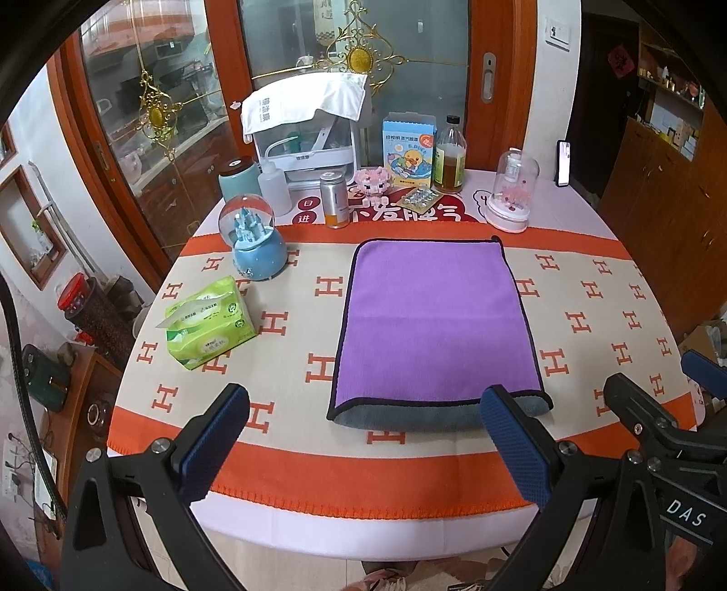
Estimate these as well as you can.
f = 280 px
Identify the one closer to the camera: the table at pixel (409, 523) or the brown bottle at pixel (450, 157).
the table

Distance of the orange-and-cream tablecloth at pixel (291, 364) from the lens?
about 383 mm

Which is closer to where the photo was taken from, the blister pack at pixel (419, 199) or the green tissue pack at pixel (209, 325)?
the green tissue pack

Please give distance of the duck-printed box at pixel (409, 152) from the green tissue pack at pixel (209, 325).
about 565 mm

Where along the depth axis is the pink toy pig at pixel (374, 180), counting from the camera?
about 568 mm

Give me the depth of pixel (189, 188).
about 877 mm

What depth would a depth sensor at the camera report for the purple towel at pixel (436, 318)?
about 408 mm

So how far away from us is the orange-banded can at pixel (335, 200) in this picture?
about 514 mm

